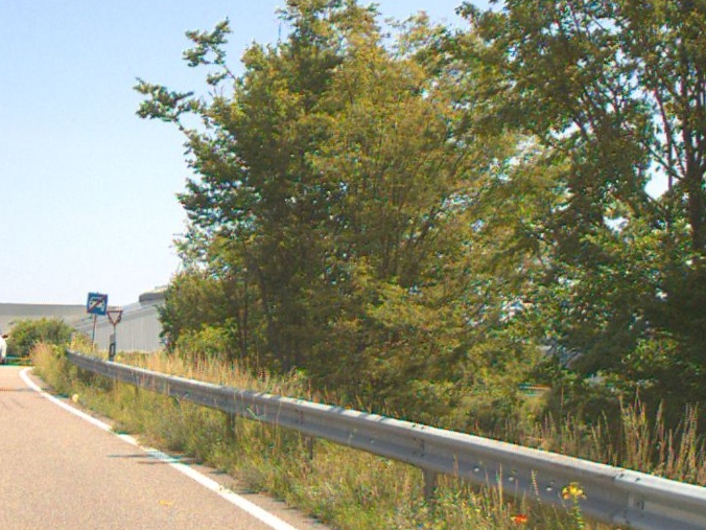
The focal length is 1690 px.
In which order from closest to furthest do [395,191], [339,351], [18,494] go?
[18,494] < [395,191] < [339,351]

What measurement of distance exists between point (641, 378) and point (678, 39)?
4551mm

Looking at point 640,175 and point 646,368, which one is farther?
point 640,175

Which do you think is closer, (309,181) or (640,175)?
(640,175)

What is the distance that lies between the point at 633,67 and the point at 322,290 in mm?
18149

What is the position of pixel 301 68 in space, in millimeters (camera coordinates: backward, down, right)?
(-35372, -3887, -1084)

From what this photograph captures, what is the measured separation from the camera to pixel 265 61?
4236cm

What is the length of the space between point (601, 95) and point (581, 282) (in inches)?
165

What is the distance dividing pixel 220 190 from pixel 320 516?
29.1 m

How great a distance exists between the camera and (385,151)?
33403 mm

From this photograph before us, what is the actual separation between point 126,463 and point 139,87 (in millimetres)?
19220

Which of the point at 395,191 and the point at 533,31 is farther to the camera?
the point at 395,191

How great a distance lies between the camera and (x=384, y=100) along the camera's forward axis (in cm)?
3410

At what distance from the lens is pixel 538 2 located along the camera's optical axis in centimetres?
2126

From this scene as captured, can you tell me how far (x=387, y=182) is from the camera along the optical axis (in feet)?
118

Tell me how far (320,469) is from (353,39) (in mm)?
20698

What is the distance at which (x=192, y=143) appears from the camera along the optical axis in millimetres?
37209

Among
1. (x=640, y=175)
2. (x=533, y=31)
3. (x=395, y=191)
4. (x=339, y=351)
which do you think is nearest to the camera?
(x=533, y=31)

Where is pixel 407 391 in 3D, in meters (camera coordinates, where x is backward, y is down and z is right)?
(-30.83, 2.18, 0.98)

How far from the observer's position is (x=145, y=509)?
1401 cm

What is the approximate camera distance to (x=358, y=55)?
34.1 meters

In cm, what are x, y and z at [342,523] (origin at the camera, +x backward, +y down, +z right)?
(-1303, 190, -9)

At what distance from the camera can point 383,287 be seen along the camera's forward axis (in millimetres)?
31653
